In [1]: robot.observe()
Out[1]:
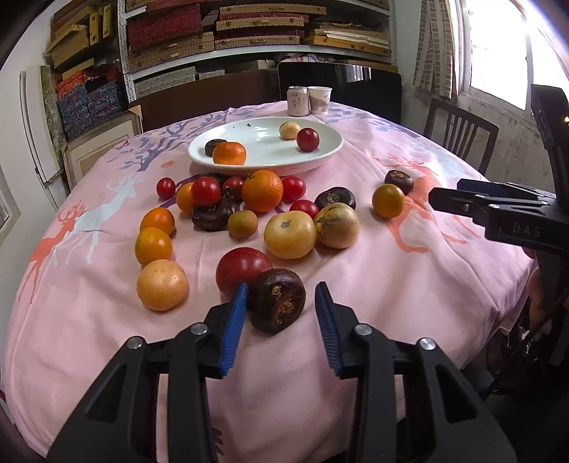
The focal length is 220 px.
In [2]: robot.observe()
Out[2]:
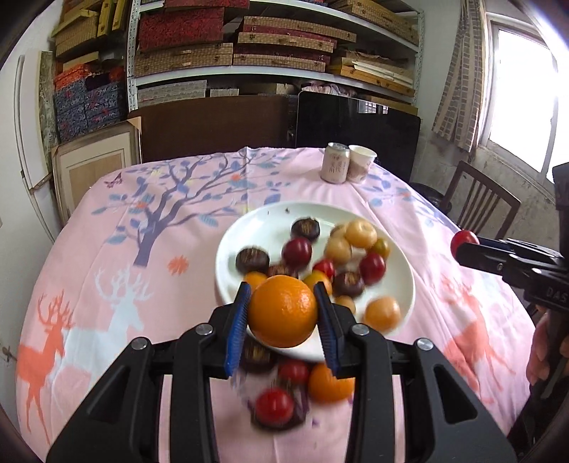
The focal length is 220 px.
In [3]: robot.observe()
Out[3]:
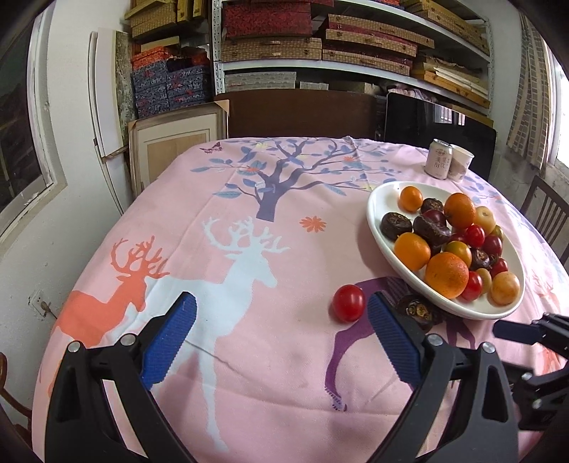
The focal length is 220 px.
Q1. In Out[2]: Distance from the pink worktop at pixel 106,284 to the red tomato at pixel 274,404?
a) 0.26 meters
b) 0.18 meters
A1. a

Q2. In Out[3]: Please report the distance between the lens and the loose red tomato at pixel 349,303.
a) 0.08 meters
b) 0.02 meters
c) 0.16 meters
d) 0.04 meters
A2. c

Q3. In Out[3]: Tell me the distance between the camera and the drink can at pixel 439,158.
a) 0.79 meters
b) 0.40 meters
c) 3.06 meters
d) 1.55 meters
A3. b

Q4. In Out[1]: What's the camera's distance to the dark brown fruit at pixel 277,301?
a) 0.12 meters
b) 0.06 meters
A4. a

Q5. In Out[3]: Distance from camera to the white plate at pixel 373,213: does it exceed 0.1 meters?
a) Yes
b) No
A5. a

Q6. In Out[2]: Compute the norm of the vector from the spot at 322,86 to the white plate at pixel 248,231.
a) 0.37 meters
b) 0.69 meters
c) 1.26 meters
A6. c

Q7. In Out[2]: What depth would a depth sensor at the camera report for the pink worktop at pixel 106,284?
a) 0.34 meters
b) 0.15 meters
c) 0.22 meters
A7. c

